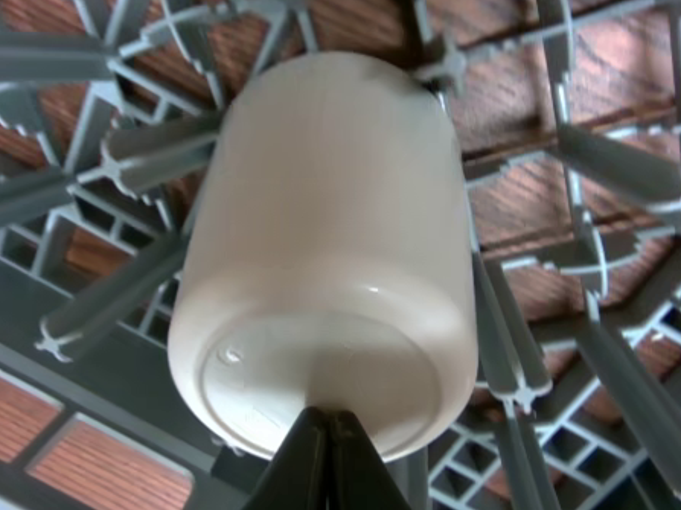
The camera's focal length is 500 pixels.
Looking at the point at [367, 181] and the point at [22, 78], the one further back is the point at [22, 78].
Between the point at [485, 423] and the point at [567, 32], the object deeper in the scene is the point at [485, 423].
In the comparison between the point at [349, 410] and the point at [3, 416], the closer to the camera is the point at [349, 410].
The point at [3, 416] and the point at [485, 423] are 256 mm apart.
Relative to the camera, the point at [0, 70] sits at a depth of 126 mm.
